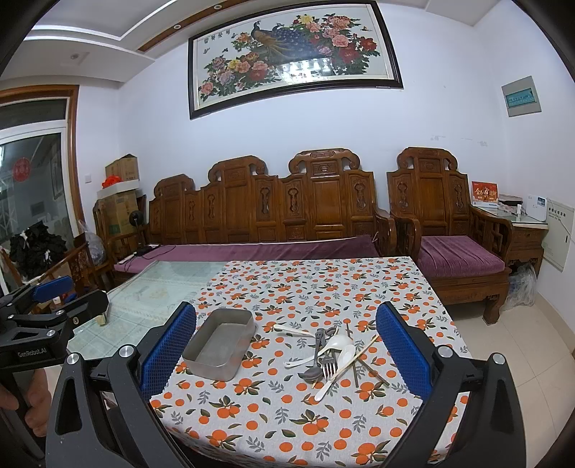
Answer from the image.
Depth difference? point <138, 194> vs. the orange-print tablecloth @ <280, 425>. Report lengths in millimetres.
1756 mm

Please tell me the depth of point <300, 414> as seen from the camera. Report lengths in millimetres.
311 mm

What depth does the camera see point <221, 294> at, in millimetres?
763 mm

Checking: how far is point <224, 76> from my camera right now, in millimetres?
1461 mm

Camera-wise, point <363, 190> or point <216, 318>, which is closer?
Point <216, 318>

Give me the depth of point <265, 235>. Report lengths in millimetres.
1675 mm

